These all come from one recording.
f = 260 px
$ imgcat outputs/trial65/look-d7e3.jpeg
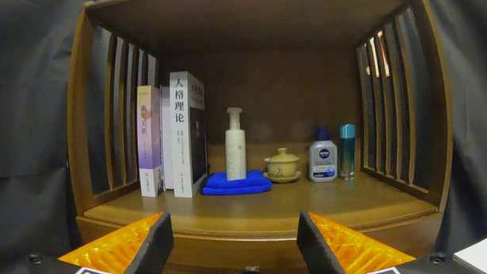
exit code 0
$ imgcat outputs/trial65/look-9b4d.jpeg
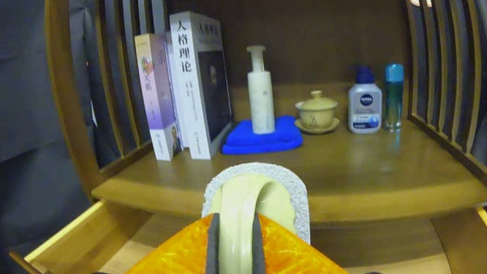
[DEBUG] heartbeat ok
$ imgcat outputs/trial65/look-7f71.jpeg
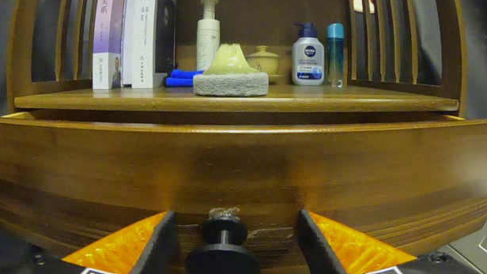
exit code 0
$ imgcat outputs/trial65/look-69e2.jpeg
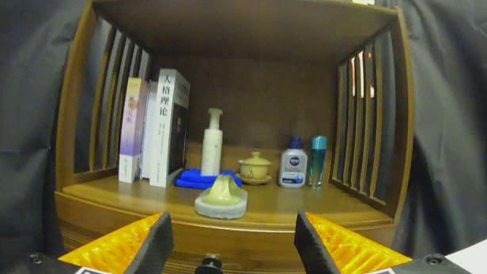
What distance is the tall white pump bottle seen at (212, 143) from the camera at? 0.575 meters.
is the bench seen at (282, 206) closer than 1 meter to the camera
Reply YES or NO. YES.
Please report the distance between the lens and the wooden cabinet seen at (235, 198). 0.363 meters.
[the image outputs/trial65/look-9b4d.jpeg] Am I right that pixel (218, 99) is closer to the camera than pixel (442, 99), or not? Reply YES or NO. NO.
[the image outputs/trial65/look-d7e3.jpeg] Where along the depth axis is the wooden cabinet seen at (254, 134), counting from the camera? 0.645 meters.
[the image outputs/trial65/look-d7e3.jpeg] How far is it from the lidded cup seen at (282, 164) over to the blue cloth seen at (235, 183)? 0.116 meters.
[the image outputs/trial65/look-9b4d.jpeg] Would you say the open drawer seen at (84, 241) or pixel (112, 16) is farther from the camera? Pixel (112, 16).
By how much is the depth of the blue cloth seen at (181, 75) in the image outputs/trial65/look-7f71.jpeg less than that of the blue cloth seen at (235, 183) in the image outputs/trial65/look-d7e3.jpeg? 0.104 meters.
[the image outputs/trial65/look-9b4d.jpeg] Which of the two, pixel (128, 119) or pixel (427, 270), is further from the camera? Pixel (128, 119).
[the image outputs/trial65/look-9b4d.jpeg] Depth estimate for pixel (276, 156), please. 0.398 meters.
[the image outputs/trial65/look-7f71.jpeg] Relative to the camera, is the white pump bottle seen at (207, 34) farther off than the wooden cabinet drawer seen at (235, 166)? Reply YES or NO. YES.
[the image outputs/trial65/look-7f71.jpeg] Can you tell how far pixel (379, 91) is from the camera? 0.343 meters.
